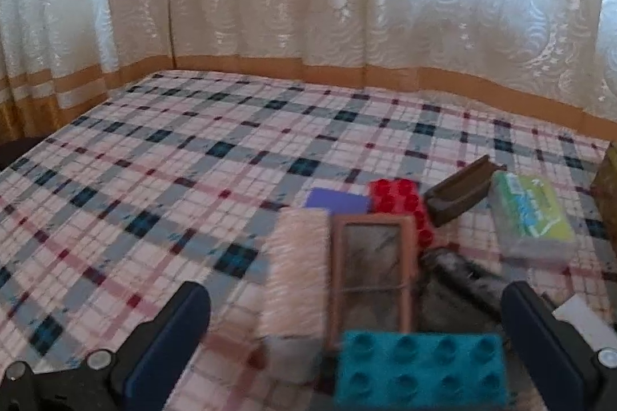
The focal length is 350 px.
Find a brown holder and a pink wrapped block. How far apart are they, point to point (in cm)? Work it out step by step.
Brown holder: pixel (459, 192), depth ≈ 24.4 cm
Pink wrapped block: pixel (296, 280), depth ≈ 14.0 cm
Gap across the image ≈ 10.5 cm
Depth gap = 24.4 - 14.0 = 10.4 cm
Total distance = sqrt(gap across the image^2 + depth gap^2) = sqrt(10.5^2 + 10.4^2) = 14.8 cm
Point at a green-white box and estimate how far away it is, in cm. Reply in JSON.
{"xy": [533, 220], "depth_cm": 20.3}
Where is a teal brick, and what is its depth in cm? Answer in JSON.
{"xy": [420, 378], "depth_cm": 10.6}
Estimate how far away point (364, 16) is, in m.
0.374
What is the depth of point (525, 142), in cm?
34.7
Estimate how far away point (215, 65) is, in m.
0.469
